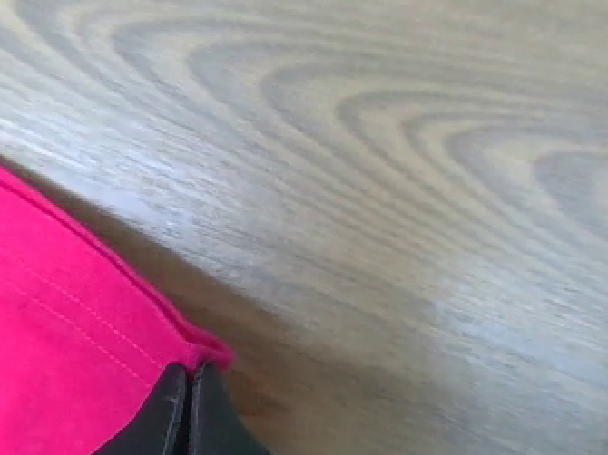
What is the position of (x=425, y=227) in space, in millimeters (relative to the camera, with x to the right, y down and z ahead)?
(28, 0, 174)

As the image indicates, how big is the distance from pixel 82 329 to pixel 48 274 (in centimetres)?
1.7

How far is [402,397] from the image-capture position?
175 mm

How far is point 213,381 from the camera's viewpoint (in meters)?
0.130

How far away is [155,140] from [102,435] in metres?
0.078

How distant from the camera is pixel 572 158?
0.171 meters

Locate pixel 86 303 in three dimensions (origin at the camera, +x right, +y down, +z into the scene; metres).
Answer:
(-0.057, 0.020, 0.179)

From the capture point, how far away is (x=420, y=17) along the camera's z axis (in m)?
0.175

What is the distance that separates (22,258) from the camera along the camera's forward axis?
0.182 meters

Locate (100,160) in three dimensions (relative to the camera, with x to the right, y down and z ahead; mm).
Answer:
(-53, -18, 183)

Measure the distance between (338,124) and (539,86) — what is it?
4.6 centimetres

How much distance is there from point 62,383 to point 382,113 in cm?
10.6

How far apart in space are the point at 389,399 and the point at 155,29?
110 mm

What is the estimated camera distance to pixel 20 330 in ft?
0.596

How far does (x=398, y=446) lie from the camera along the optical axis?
0.572ft

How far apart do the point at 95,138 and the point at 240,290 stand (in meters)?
0.055

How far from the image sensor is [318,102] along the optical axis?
17.7 cm

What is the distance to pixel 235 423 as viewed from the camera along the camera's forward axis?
0.107m
